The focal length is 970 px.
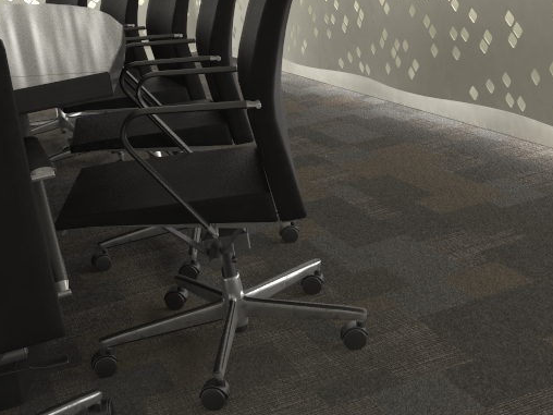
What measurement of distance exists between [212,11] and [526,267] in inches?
42.6

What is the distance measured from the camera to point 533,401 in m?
1.66

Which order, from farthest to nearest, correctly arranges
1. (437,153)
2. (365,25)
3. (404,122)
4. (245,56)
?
(365,25) → (404,122) → (437,153) → (245,56)

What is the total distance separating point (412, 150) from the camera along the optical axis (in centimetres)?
335

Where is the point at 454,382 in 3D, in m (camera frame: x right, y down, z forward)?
(0.32, 0.31, 1.76)

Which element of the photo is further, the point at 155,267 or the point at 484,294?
the point at 155,267

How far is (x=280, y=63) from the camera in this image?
181 centimetres

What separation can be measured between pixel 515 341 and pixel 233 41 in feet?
14.3

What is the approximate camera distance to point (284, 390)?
6.03 ft

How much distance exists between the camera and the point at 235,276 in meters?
2.02

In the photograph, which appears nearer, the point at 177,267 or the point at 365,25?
the point at 177,267

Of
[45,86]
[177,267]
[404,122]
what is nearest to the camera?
[45,86]

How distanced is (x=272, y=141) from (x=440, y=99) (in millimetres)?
2146

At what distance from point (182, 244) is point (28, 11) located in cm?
134

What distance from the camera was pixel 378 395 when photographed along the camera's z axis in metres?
1.76

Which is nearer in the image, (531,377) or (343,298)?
(531,377)

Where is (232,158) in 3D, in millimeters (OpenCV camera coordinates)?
(-93, -104, 2036)

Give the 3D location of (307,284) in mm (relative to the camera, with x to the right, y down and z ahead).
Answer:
(72, 178, 2248)

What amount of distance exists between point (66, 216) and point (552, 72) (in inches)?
71.6

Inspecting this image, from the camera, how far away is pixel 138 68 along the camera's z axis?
3.72 meters

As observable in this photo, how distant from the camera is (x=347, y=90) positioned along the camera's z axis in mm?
4602

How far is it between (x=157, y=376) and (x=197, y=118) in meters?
0.80

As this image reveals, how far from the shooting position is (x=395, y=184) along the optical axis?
9.83ft
